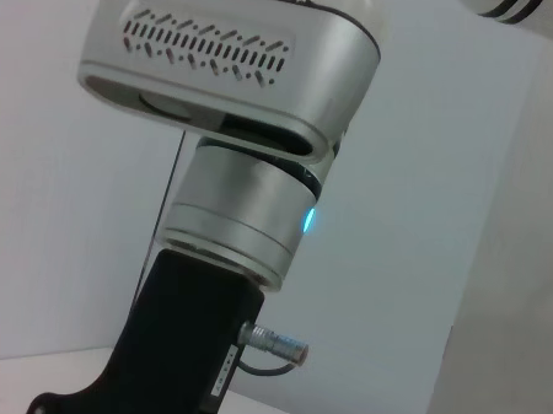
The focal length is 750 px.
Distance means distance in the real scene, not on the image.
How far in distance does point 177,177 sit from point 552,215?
1100mm

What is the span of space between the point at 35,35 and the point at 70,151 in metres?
0.131

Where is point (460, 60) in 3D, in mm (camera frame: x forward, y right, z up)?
(907, 222, 177)

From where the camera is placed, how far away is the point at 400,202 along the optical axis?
3.001 ft

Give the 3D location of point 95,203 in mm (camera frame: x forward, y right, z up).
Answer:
(840, -200, 4)

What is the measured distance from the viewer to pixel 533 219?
1764 millimetres

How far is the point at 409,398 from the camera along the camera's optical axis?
2.966 feet

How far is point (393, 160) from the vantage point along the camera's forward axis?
91.9 cm

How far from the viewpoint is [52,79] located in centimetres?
72.6

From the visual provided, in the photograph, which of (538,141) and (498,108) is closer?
(498,108)

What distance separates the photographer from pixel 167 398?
263 mm

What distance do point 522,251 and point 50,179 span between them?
4.259ft

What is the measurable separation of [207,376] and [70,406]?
0.168 ft

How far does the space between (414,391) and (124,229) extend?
40.4cm

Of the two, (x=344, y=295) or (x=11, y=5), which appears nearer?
(x=11, y=5)

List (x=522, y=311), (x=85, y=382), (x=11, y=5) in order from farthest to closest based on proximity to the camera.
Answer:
1. (x=522, y=311)
2. (x=85, y=382)
3. (x=11, y=5)

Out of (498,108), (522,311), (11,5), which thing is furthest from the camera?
(522,311)

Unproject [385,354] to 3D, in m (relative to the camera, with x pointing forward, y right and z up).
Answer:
(0.911, 0.134, -0.182)

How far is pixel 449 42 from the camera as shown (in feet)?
2.991

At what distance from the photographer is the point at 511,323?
1.752 m

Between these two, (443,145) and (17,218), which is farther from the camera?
(443,145)

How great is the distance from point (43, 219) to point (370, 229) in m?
0.383

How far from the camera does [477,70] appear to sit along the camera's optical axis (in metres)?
0.902
